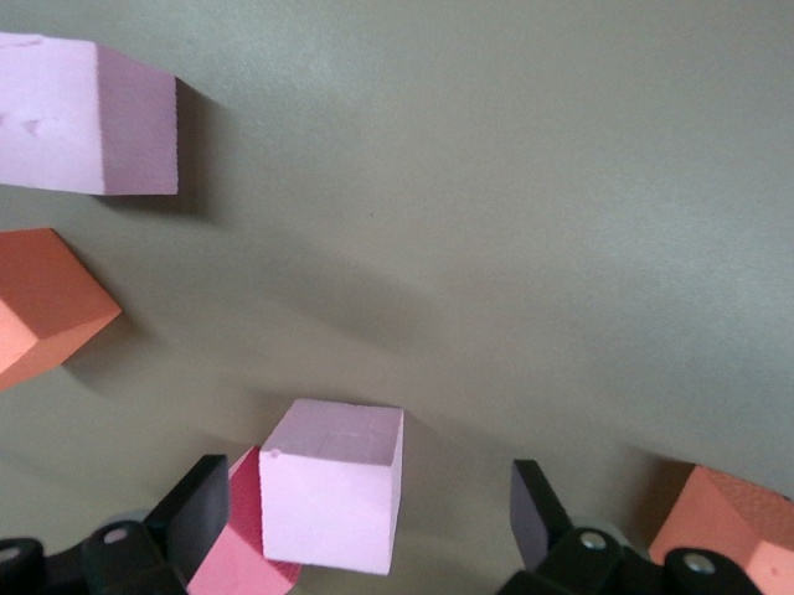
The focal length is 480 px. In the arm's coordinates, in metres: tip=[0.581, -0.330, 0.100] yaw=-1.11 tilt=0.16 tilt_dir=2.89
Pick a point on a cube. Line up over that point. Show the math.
Cube: pixel (367, 522)
Where the gripper would land: (402, 374)
Error right in the picture ~ -0.012 m
Error up in the picture ~ -0.053 m
Picture right, in the arm's axes = (cos(yaw), sin(yaw)) = (cos(-1.11), sin(-1.11)) = (0.445, -0.896)
Picture up, in the arm's axes = (-sin(yaw), cos(yaw)) = (0.896, 0.445)
Move = error right * picture right + error up * picture up = -0.012 * (0.445, -0.896) + (-0.053) * (0.896, 0.445) = (-0.053, -0.013) m
New position = tip + move = (0.581, -0.330) + (-0.053, -0.013) = (0.528, -0.343) m
Length of the move = sqrt((-0.053)**2 + (-0.013)**2) = 0.055 m
Lined up to begin with (within 0.02 m)? 0.055 >= 0.02, so no
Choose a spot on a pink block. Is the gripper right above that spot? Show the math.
Pink block: pixel (333, 485)
Where the gripper would land: (402, 374)
Error right in the picture ~ -0.027 m
Error up in the picture ~ -0.035 m
Picture right, in the arm's axes = (cos(yaw), sin(yaw)) = (cos(-1.11), sin(-1.11)) = (0.445, -0.896)
Picture up, in the arm's axes = (-sin(yaw), cos(yaw)) = (0.896, 0.445)
Move = error right * picture right + error up * picture up = -0.027 * (0.445, -0.896) + (-0.035) * (0.896, 0.445) = (-0.043, 0.009) m
New position = tip + move = (0.581, -0.330) + (-0.043, 0.009) = (0.538, -0.321) m
Length of the move = sqrt((-0.043)**2 + 0.009**2) = 0.044 m
Lined up (within 0.02 m)? 0.044 >= 0.02, so no
